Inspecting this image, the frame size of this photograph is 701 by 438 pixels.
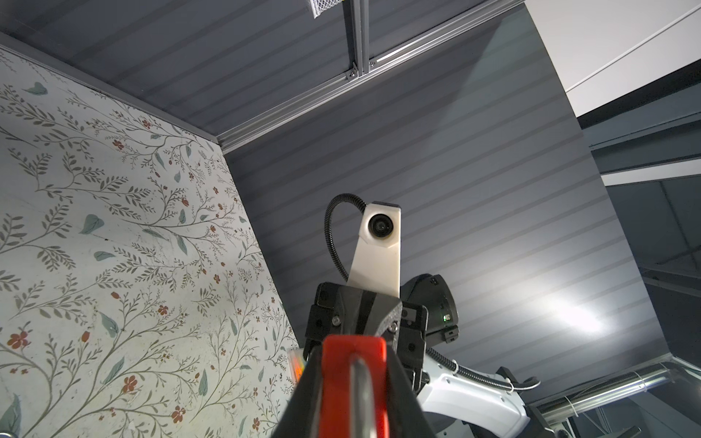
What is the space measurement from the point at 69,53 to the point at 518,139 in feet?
3.062

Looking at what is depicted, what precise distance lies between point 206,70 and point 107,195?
0.966 ft

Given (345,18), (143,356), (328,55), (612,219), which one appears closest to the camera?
(143,356)

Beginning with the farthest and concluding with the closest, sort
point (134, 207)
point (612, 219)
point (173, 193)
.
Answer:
point (612, 219) → point (173, 193) → point (134, 207)

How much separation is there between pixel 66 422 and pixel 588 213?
102.1 cm

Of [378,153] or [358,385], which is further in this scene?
[378,153]

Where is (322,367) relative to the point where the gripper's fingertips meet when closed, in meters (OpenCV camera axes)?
(-0.008, -0.007, -0.017)

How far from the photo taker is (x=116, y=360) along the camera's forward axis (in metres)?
0.273

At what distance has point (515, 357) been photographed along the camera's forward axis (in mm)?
696

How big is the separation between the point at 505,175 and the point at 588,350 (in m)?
0.510

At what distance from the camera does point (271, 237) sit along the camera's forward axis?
0.748m

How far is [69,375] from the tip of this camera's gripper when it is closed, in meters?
0.315

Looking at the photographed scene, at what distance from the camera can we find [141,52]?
0.404 m

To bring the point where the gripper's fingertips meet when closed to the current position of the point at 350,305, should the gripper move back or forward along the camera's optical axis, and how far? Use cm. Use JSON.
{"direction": "forward", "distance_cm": 8.2}

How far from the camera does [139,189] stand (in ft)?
1.267

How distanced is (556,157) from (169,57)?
91.8 cm

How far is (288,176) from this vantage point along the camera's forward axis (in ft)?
2.420

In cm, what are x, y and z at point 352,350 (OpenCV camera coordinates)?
(0.1, 3.9, 7.9)

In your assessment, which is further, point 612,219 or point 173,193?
point 612,219

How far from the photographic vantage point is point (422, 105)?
697mm

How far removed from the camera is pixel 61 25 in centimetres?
32.7

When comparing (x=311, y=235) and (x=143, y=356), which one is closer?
(x=143, y=356)

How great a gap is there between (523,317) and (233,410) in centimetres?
73.9

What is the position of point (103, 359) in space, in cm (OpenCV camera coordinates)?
(-26.5, 14.0, 26.2)

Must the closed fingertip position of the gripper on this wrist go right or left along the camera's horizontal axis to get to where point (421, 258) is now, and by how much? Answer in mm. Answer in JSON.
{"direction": "right", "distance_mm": 207}

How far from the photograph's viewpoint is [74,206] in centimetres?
29.2

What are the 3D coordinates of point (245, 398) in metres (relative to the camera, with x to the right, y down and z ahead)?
(-0.182, 0.292, 0.428)
